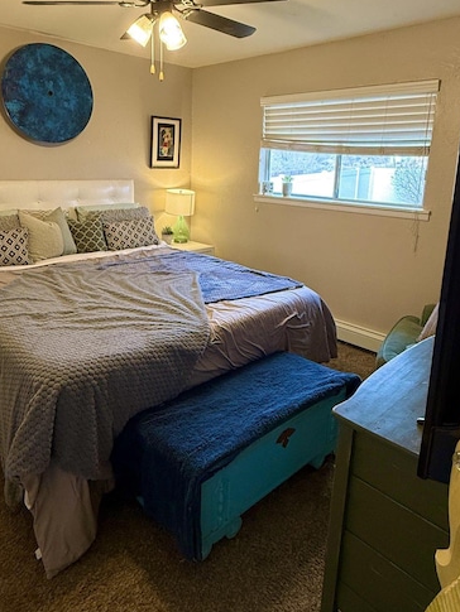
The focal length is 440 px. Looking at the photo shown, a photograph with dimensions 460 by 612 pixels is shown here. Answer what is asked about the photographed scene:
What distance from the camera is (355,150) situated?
321cm

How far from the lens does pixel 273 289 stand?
268 centimetres

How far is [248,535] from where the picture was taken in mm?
1873

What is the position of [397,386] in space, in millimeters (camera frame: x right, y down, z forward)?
(489, 223, 1368)

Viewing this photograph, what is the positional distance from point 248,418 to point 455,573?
1065 millimetres

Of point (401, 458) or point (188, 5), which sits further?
point (188, 5)

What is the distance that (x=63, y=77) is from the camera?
10.5 ft

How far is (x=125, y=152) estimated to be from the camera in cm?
384

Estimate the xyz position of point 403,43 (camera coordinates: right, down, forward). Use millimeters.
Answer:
(1148, -1757, 2780)

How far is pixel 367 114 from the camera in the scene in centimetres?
307

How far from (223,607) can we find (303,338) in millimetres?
1380

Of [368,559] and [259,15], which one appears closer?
[368,559]

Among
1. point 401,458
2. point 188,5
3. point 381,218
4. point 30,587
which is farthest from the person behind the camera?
point 381,218

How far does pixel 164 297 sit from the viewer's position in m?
2.38

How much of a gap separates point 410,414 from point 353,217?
237 cm

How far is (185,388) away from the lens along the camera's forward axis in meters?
1.97

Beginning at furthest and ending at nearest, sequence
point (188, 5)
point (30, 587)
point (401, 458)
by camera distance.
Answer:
1. point (188, 5)
2. point (30, 587)
3. point (401, 458)

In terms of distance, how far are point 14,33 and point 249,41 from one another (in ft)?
5.68

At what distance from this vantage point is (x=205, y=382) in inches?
81.5

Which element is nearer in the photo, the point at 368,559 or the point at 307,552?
the point at 368,559

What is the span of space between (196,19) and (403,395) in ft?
6.48

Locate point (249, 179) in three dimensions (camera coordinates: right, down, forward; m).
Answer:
(0.17, -1.18, 3.92)

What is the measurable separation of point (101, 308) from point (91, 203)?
5.85 feet
